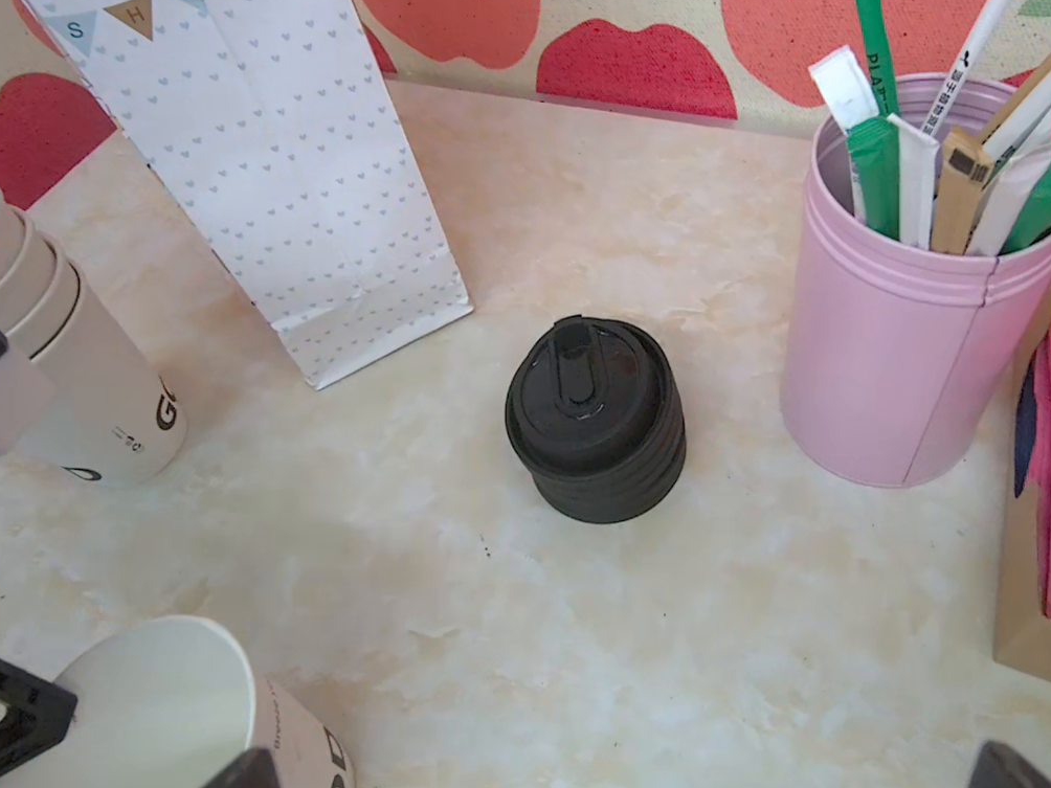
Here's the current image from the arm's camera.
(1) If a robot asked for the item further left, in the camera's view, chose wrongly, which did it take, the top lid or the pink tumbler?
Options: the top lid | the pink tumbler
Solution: the pink tumbler
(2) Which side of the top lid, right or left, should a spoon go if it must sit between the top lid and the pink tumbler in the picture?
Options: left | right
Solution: right
